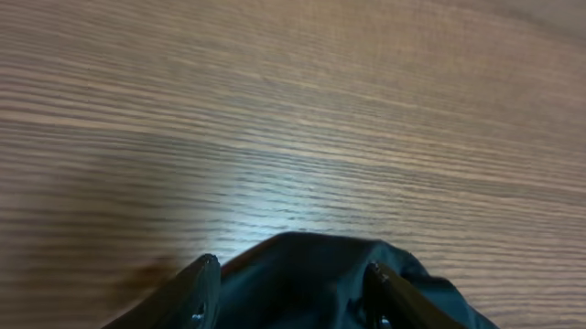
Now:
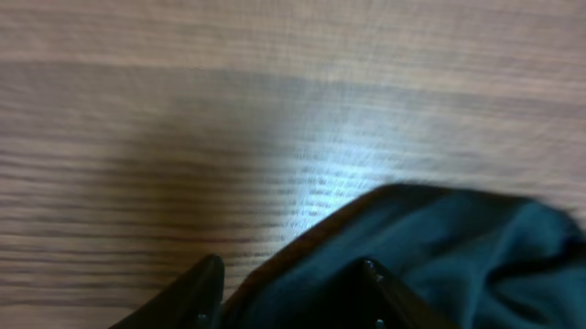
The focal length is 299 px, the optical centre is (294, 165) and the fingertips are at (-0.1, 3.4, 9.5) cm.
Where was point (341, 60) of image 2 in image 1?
[248, 130]
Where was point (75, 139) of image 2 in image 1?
out of view
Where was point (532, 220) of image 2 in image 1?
[382, 256]
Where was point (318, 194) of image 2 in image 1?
[224, 241]
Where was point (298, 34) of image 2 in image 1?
[215, 108]
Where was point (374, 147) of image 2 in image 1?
[272, 202]
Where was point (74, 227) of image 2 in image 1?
out of view
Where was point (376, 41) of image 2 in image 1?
[277, 117]
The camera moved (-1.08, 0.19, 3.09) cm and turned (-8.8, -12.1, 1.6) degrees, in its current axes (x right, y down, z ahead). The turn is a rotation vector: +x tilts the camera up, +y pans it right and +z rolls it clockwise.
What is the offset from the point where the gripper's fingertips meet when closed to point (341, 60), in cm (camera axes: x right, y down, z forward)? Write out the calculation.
Same point in image 1: (248, 130)
Lens distortion: small
Without the rotation = (248, 130) rotated by (8.8, 12.1, -1.6) degrees = (310, 83)
Shift in x = 310 - 341 = -31 px
Pixels from centre = 310 - 294 = 16 px
Depth = (focal length * move right - pixels from centre * move ahead) / shift = (299 * (-1.08) - 16 * 3.09) / (-31) = (-322.92 - 49.44) / (-31) = -372.36 / (-31) = 12.0 cm
Right of the camera = (x - centre x) * depth / focal length = (341 - 294) * 12.0 / 299 = 1.9 cm
Down from the camera = (y - centre y) * depth / focal length = (60 - 165) * 12.0 / 299 = -4.2 cm
From the fingertips = (right, down, depth) - fingertips = (1.9, -4.2, 12.0) - (-0.1, 3.4, 9.5) = (2.0, -7.6, 2.5) cm
Between the fingers? no
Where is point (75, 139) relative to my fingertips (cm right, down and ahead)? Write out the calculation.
Same point in image 1: out of view, so can't triangulate
Estimated depth ~ 10.9 cm
Right of the camera = (x - centre x) * depth / focal length = (75 - 294) * 10.9 / 299 = -8.0 cm
Down from the camera = (y - centre y) * depth / focal length = (139 - 165) * 10.9 / 299 = -0.9 cm
From the fingertips = (right, down, depth) - fingertips = (-8.0, -0.9, 10.9) - (-0.1, 3.4, 9.5) = (-7.9, -4.3, 1.4) cm
Between the fingers? no
